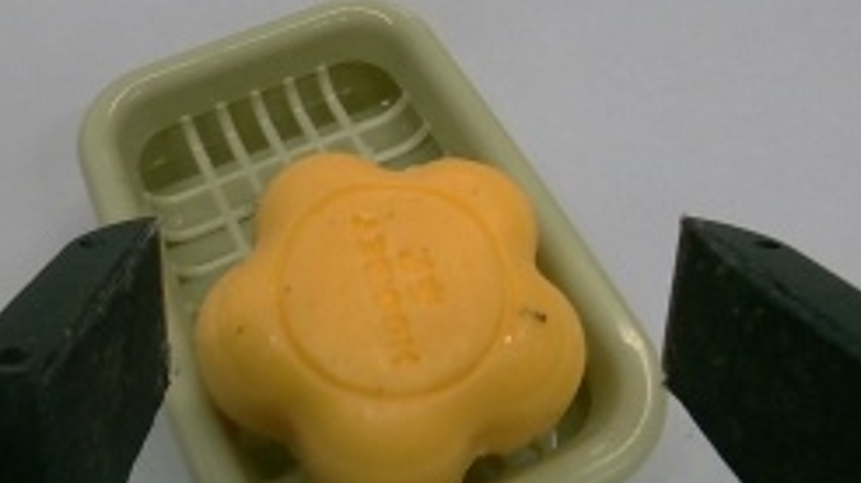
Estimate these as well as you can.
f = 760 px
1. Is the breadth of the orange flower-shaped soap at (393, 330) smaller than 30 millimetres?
no
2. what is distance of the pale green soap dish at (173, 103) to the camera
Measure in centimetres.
17.4
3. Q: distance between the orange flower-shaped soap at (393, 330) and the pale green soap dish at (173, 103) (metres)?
0.085
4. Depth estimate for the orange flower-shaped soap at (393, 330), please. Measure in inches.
4.7
